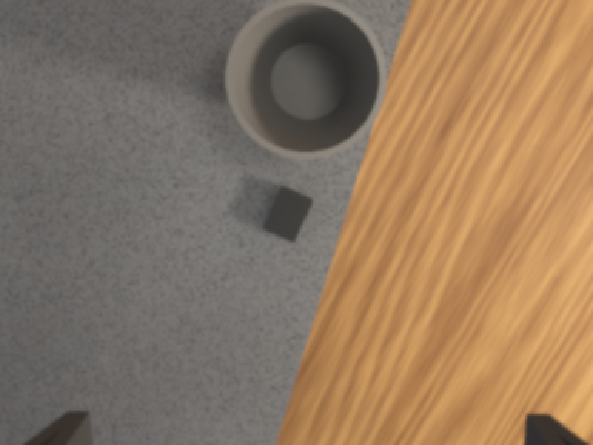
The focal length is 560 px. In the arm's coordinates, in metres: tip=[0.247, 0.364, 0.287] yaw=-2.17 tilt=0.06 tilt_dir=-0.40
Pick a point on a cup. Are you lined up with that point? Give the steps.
Cup: pixel (305, 77)
Where the gripper would land: (312, 207)
Gap right in the image: about -0.004 m
Gap up in the image: about 0.073 m
Image right, in the arm's axes = (cos(yaw), sin(yaw)) = (cos(-2.17), sin(-2.17)) = (-0.564, -0.826)
Image up, in the arm's axes = (-sin(yaw), cos(yaw)) = (0.826, -0.564)
Move = gap right * image right + gap up * image up = -0.004 * (-0.564, -0.826) + 0.073 * (0.826, -0.564) = (0.063, -0.038) m
New position = tip + move = (0.247, 0.364) + (0.063, -0.038) = (0.310, 0.326) m
Length of the move = sqrt(0.063^2 + (-0.038)^2) = 0.074 m
Lined up (within 0.02 m)? 0.074 >= 0.02, so no
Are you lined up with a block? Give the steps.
Block: pixel (288, 214)
Where the gripper would land: (312, 207)
Gap right in the image: about -0.012 m
Gap up in the image: about -0.001 m
Image right, in the arm's axes = (cos(yaw), sin(yaw)) = (cos(-2.17), sin(-2.17)) = (-0.564, -0.826)
Image up, in the arm's axes = (-sin(yaw), cos(yaw)) = (0.826, -0.564)
Move = gap right * image right + gap up * image up = -0.012 * (-0.564, -0.826) + (-0.001) * (0.826, -0.564) = (0.006, 0.010) m
New position = tip + move = (0.247, 0.364) + (0.006, 0.010) = (0.253, 0.374) m
Length of the move = sqrt(0.006^2 + 0.010^2) = 0.012 m
Lined up (within 0.02 m)? 0.012 < 0.02, so yes
